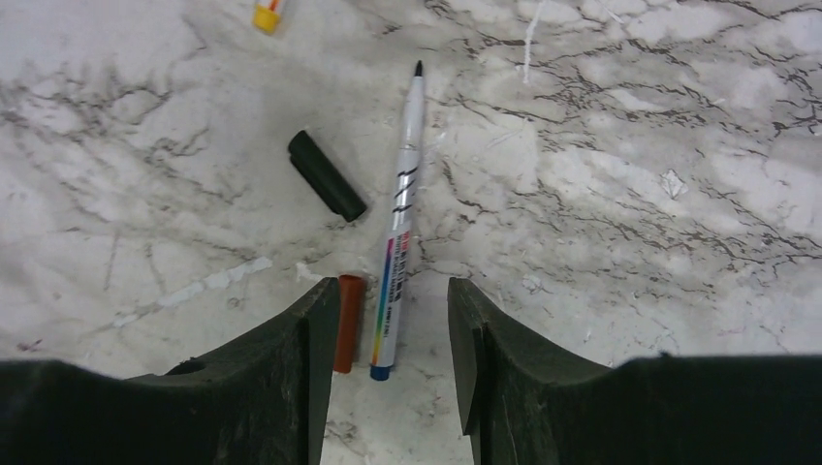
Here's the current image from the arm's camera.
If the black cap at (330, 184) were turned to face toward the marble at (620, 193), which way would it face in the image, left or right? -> right
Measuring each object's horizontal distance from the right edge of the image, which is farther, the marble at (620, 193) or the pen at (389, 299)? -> the pen
